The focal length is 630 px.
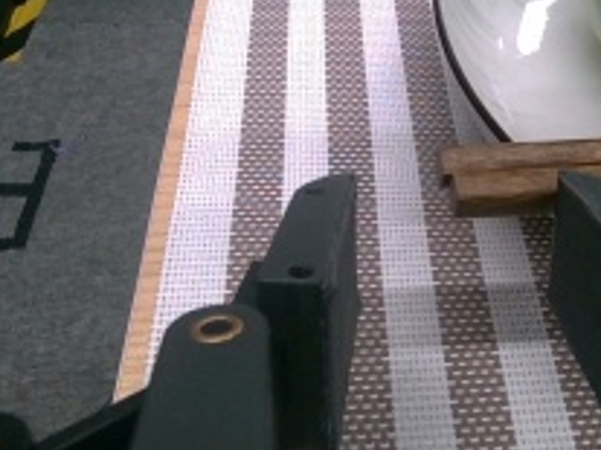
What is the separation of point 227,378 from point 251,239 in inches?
3.44

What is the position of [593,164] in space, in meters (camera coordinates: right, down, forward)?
(0.047, -0.010, 0.095)

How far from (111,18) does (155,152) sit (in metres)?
0.367

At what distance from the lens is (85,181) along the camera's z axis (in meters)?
0.985

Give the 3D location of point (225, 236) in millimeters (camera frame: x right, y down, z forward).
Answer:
(-17, 2, 150)

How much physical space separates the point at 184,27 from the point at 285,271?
1.196 metres

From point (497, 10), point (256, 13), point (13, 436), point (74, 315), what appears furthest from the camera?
point (74, 315)

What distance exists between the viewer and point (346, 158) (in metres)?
0.161

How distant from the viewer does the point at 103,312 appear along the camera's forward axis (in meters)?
0.852

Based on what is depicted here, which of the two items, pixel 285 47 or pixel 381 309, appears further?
pixel 285 47

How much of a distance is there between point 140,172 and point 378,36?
0.840 metres

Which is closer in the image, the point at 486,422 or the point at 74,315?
the point at 486,422

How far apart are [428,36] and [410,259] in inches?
3.22

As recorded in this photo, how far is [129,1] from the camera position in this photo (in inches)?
49.17

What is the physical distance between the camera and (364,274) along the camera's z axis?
5.54 inches

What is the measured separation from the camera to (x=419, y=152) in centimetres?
16.0

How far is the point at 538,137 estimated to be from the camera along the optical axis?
5.78 inches

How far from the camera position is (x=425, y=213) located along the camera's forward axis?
14.9 cm

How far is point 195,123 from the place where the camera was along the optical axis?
172 mm

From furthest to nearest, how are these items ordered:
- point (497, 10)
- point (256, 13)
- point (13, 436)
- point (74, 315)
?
point (74, 315) > point (256, 13) > point (497, 10) > point (13, 436)

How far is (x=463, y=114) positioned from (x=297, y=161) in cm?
4.7

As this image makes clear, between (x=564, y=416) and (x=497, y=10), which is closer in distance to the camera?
(x=564, y=416)

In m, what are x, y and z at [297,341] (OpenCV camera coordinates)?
(0.000, 0.013, 0.074)
